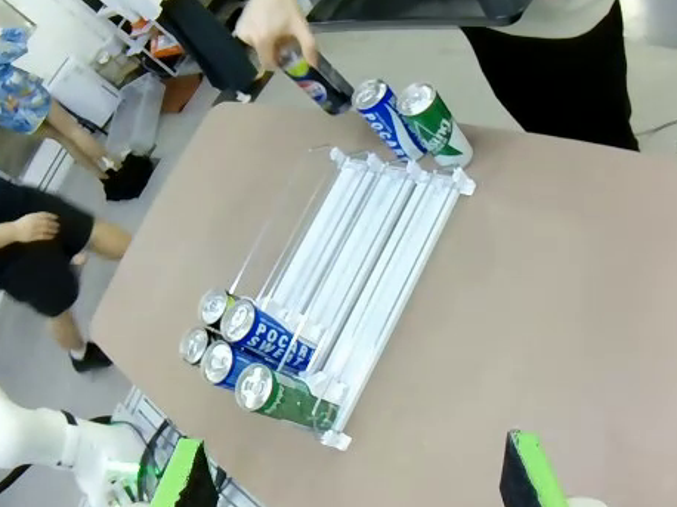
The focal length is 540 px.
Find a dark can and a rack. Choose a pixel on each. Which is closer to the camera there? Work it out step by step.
Dark can: pixel (247, 327), depth ≈ 60.1 cm
Rack: pixel (340, 283), depth ≈ 73.5 cm
Depths: 60.1 < 73.5
Closer: dark can
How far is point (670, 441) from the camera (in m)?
0.452
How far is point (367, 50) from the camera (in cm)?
240.7
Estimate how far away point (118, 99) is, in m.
3.625
